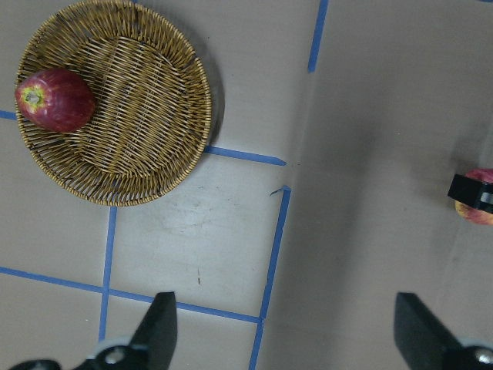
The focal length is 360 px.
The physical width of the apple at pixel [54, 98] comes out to 77 millimeters.
